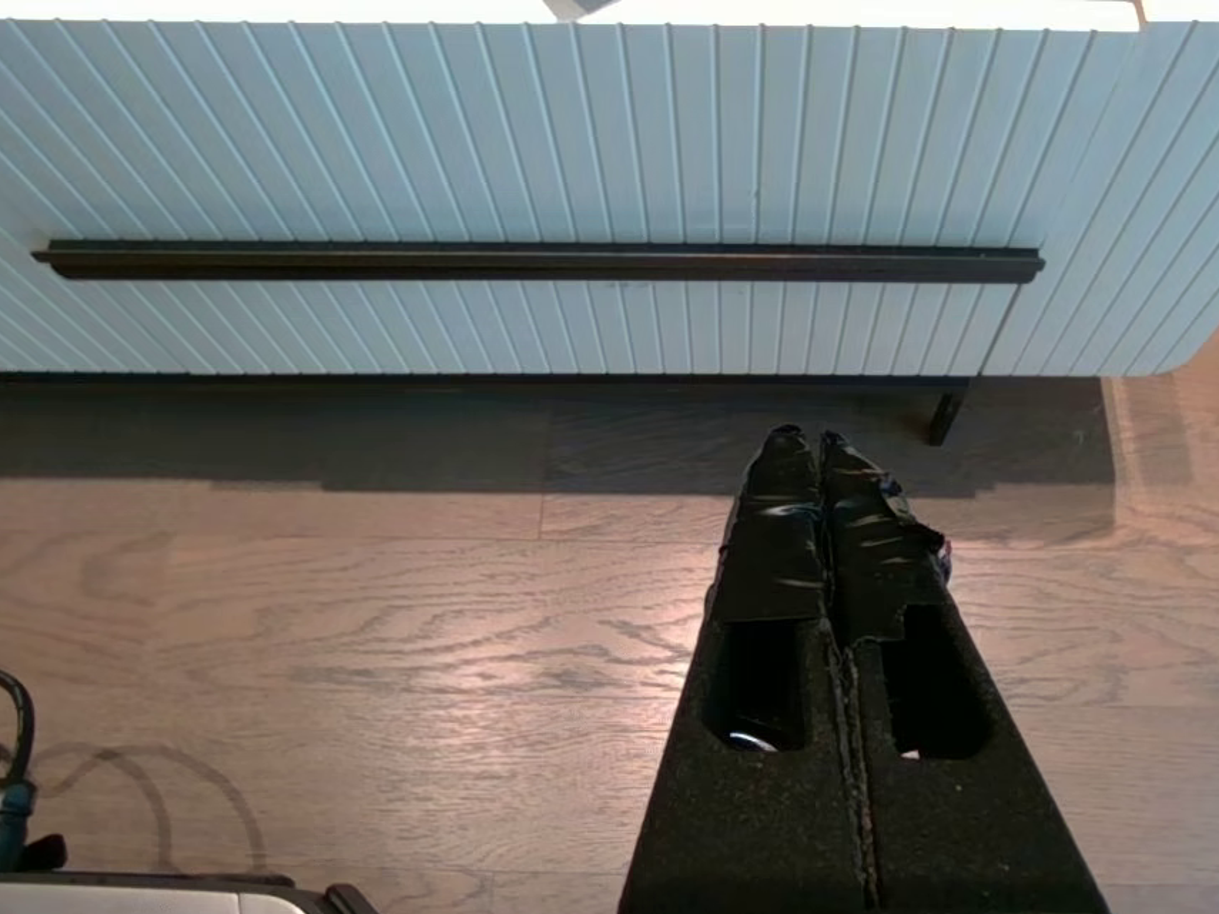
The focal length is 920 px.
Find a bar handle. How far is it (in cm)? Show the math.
Position in the image: (533, 261)
Edge pixels: (36, 260), (1042, 265)
Size in the image = sqrt((1042 - 36)^2 + (265 - 260)^2) = 1006 px
Physical size ≈ 59.7 cm
Distance from the camera = focal length * physical size / size in the image = 920 * 59.7 / 1006 = 54.6 cm
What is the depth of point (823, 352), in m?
0.652
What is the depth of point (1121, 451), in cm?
78.6
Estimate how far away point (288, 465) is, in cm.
80.0
